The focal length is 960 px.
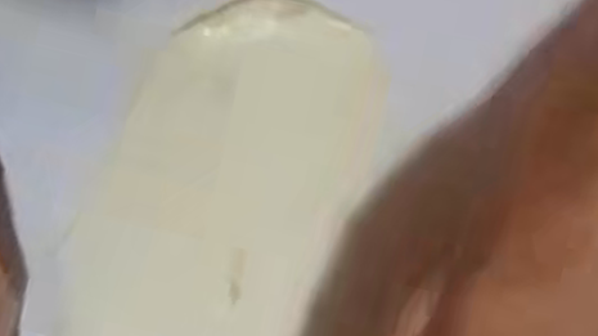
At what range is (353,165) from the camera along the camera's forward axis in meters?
0.358

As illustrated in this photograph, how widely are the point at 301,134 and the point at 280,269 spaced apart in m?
0.051

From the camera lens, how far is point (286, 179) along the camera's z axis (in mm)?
358

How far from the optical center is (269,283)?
1.144 feet

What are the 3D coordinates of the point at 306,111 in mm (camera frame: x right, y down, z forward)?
(3, -21, 361)

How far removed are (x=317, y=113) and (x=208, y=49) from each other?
5.0cm

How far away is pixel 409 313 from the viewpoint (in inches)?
10.37

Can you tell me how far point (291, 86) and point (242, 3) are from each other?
4.0 centimetres

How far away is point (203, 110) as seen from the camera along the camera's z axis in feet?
1.202

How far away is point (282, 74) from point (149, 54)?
5.5cm

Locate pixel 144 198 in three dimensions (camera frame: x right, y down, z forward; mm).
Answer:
(-58, 12, 361)

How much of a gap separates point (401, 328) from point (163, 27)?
18.2 cm

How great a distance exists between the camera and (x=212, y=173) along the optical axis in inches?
14.21

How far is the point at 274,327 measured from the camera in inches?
13.57

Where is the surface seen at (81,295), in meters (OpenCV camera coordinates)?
(-0.081, 0.047, 0.352)

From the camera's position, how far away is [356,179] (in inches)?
14.08

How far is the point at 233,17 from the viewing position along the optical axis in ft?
1.218

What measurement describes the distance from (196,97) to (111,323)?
91 mm
